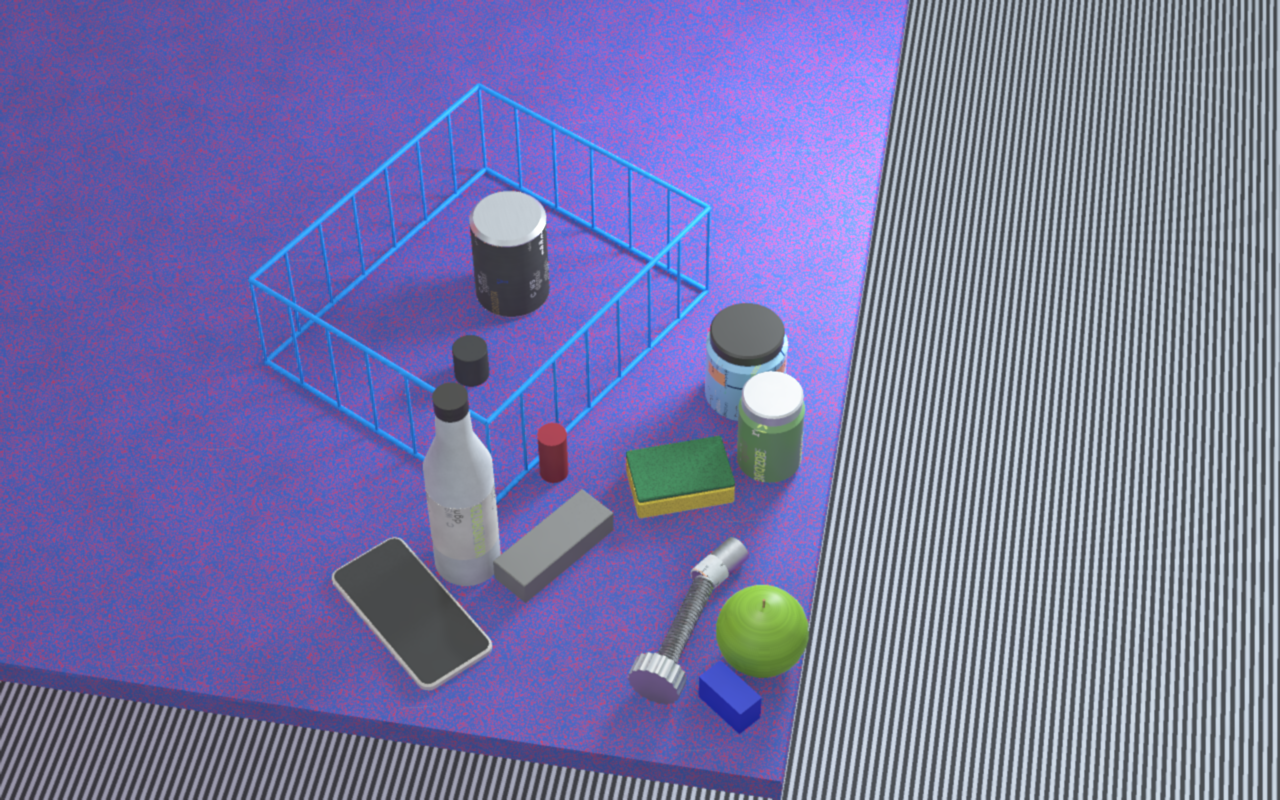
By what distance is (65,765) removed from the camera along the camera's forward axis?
9.372ft

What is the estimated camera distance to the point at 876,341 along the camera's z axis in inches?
129.59

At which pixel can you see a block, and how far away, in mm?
[553,545], 2087 mm

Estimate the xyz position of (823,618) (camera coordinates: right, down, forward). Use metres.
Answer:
(0.236, 0.281, 2.989)

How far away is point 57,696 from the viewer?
2.921m

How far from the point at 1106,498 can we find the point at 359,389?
4.118ft

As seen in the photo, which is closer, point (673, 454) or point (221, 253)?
point (673, 454)

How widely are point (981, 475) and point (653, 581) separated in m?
1.136

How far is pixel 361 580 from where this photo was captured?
208.7 cm

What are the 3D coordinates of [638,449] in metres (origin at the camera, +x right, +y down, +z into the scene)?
(-0.001, 0.046, 2.154)

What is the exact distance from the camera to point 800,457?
2.162 meters

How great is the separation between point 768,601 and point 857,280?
0.461 meters

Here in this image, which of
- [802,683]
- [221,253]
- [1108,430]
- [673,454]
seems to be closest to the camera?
[673,454]

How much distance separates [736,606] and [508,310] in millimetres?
450

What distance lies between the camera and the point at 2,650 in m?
2.052

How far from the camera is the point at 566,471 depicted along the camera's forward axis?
216.5 centimetres

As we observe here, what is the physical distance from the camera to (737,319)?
7.117 ft

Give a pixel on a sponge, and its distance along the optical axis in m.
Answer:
(680,476), 2.133 m

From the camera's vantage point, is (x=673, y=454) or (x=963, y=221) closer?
(x=673, y=454)
